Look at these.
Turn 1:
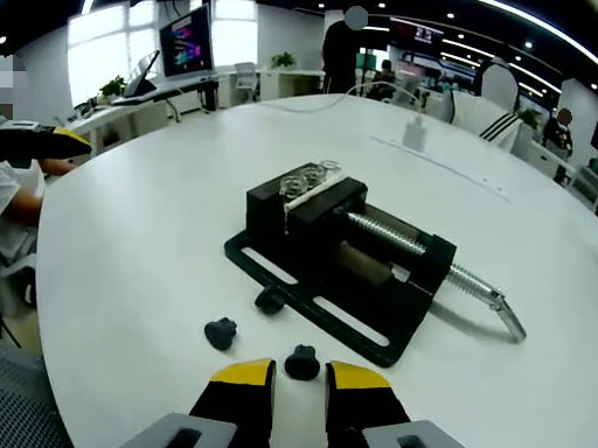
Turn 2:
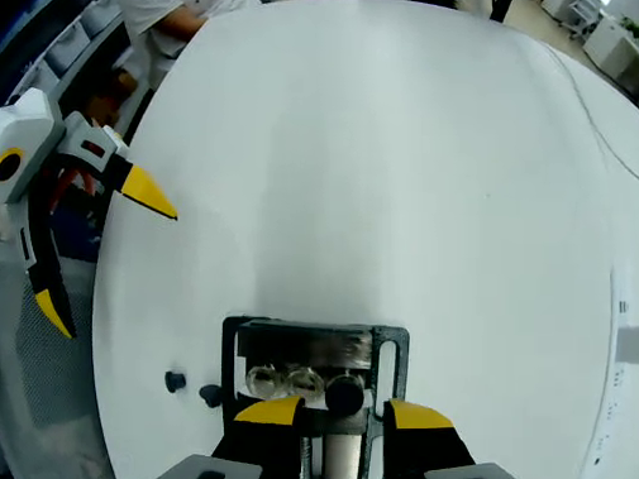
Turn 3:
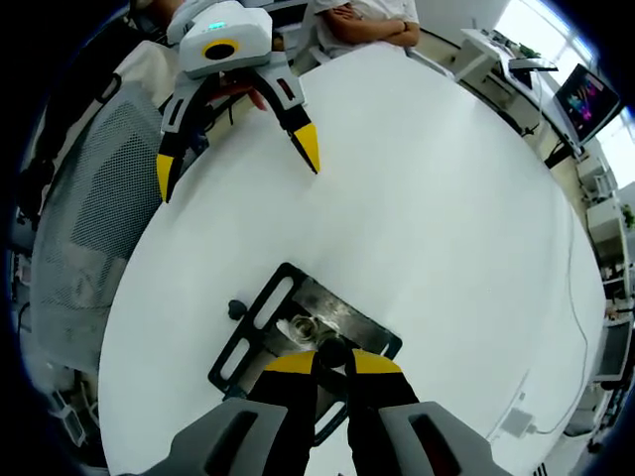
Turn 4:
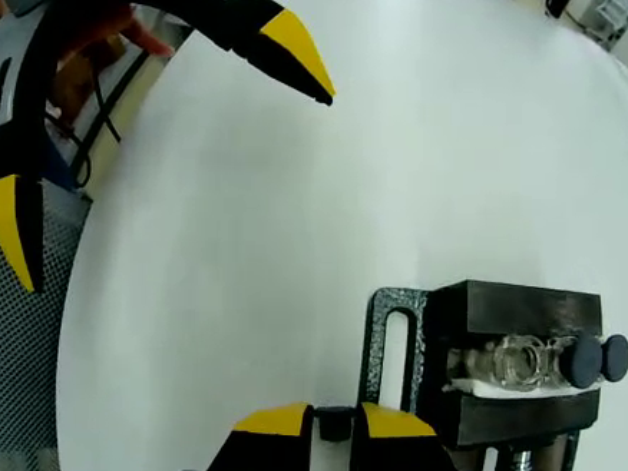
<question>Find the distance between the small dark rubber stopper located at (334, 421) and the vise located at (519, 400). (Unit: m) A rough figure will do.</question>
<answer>0.08 m or so.</answer>
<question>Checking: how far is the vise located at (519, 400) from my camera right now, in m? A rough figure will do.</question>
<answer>Looks like 0.08 m.</answer>
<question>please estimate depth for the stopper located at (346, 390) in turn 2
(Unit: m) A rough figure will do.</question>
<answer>About 0.11 m.</answer>
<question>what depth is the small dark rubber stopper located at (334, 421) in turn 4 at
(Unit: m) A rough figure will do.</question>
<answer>Its depth is about 0.11 m.</answer>
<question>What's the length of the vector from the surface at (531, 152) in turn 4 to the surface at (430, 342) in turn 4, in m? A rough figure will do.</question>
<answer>0.16 m</answer>
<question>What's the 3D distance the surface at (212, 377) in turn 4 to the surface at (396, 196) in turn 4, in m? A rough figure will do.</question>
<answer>0.13 m</answer>
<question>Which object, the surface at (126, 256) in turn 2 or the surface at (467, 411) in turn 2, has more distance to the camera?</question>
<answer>That would be the surface at (126, 256) in turn 2.</answer>
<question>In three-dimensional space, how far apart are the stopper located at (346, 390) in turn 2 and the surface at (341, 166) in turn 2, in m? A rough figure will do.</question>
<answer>Roughly 0.17 m.</answer>
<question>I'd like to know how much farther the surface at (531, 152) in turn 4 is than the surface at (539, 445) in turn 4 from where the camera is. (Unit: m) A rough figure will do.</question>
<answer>About 0.10 m.</answer>
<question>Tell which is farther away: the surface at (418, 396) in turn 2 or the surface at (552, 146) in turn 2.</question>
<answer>I'd go with the surface at (552, 146) in turn 2.</answer>
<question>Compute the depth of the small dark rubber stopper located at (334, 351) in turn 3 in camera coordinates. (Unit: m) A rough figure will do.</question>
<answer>The depth is 0.12 m.</answer>
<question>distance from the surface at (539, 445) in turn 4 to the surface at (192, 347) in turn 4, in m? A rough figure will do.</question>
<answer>Straight line: 0.16 m.</answer>
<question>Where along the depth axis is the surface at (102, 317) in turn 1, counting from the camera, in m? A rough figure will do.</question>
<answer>Close to 0.13 m.</answer>
